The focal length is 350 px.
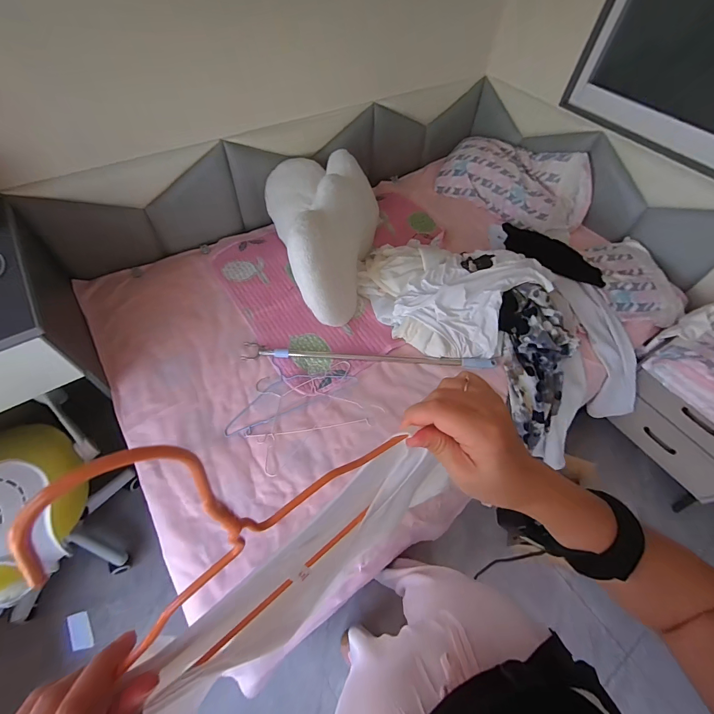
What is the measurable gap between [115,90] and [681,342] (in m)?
1.99

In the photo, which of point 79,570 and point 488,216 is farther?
point 488,216

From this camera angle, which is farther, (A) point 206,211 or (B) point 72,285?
(A) point 206,211

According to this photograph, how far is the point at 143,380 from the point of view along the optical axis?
0.95 meters

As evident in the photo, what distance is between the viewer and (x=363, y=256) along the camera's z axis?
48.30 inches

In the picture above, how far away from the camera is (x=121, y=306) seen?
1.07 metres

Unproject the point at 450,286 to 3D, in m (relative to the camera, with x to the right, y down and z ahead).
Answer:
(0.283, -0.212, 1.053)

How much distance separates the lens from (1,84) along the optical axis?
35.40 inches

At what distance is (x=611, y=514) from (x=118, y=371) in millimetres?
1114

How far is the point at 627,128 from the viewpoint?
4.026 ft

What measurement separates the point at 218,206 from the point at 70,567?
4.137 feet

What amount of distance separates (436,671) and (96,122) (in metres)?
1.61

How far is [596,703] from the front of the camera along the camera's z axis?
33.1 centimetres

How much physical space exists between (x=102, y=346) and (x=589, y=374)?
4.770 feet

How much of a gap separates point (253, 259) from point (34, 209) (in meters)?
0.61

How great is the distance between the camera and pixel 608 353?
1.13 metres

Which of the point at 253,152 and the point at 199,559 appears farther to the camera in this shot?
the point at 253,152

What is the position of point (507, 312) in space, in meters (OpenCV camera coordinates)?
(0.447, -0.132, 1.035)

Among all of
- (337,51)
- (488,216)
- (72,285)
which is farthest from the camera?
(337,51)

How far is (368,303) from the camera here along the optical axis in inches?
46.20

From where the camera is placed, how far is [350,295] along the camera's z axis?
112.7cm

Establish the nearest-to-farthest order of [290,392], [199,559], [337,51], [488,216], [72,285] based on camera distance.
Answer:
[199,559] < [290,392] < [72,285] < [488,216] < [337,51]

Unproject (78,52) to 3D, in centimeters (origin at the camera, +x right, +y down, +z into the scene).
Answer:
(-84.6, -92.5, 106.0)
